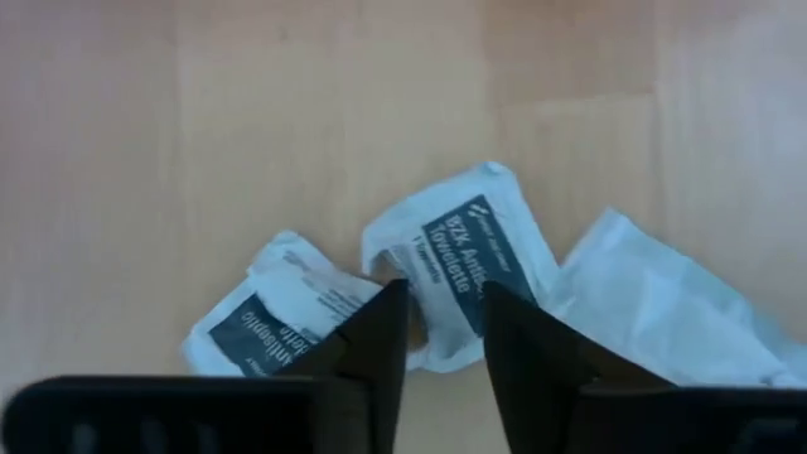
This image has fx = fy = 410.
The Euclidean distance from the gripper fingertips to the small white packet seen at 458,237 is 0.018 m.
